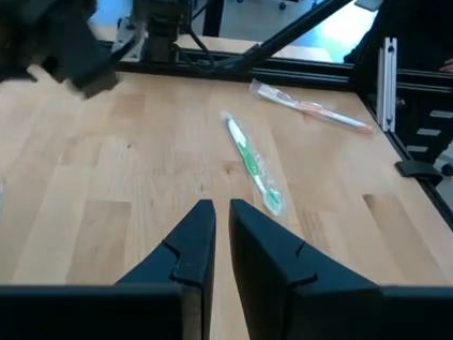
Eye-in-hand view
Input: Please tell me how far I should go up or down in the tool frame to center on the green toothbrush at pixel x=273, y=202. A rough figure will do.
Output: 0.14 m down.
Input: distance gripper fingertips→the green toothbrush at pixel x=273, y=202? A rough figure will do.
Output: 0.31 m.
